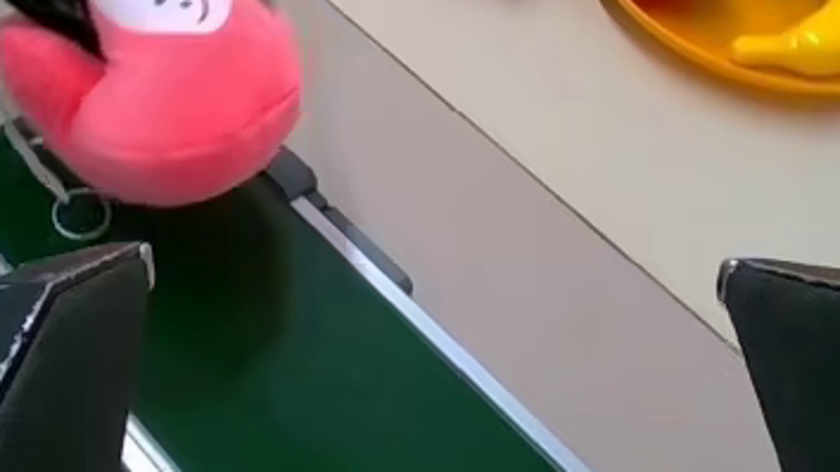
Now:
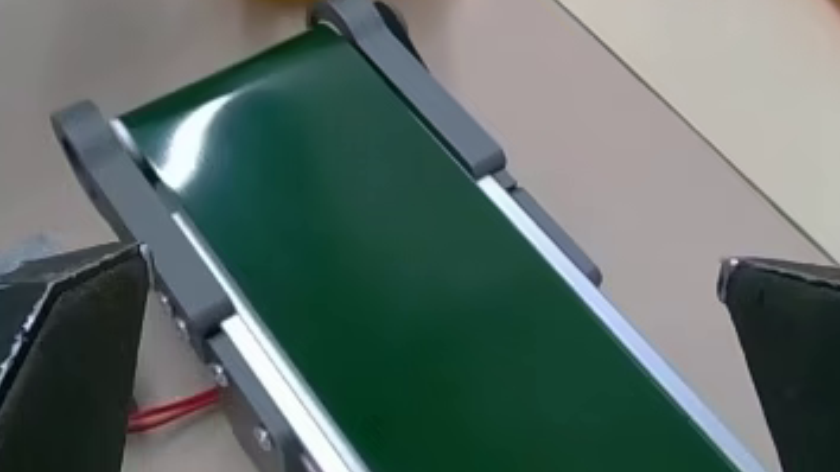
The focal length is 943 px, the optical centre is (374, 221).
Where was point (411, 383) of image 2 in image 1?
[236, 402]
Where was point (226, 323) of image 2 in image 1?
hidden
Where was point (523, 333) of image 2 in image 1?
[343, 346]
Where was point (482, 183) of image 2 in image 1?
[296, 204]
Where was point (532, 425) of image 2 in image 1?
[356, 432]
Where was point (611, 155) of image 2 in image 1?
[428, 180]
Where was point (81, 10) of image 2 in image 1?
out of view
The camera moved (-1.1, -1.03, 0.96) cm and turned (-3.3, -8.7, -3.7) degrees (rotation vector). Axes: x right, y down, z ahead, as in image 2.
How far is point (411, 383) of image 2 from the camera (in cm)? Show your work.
In image 1: (236, 402)
Lens distortion: small
With the camera's turn undone = (236, 402) rotated by (3.3, 8.7, 3.7) degrees = (371, 340)
Parallax in y = 340 − 383 = -43 px
Pixels from centre = 340 − 221 = 119 px
Depth = (focal length × move down − pixels from centre × move ahead) ÷ parallax = (943 × (-1.03) − 119 × 0.96) ÷ (-43) = (-971.29 − 114.24) ÷ (-43) = -1085.53 ÷ (-43) = 25.2 cm
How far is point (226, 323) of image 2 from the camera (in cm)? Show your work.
In image 1: hidden, so can't triangulate
Depth by eye ≈ 25.8 cm
